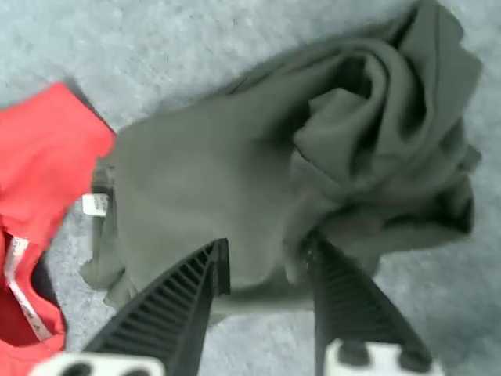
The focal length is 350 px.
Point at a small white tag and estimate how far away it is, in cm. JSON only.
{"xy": [95, 205], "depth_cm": 25.4}
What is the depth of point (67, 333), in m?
0.275
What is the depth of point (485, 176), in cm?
20.8
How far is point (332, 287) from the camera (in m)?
0.101
